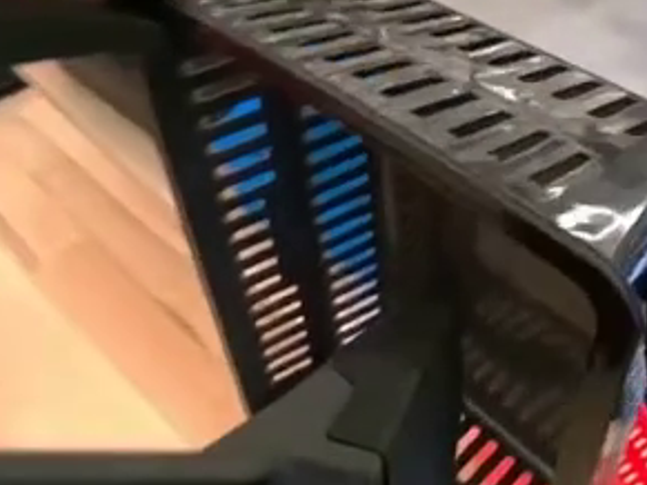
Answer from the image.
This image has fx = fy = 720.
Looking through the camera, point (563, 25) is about 79.3 inches away.
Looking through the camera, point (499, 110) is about 4.5 inches away.
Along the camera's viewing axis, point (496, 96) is 4.6 inches out.
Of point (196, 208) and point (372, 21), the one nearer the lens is point (372, 21).
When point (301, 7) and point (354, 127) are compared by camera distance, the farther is point (301, 7).
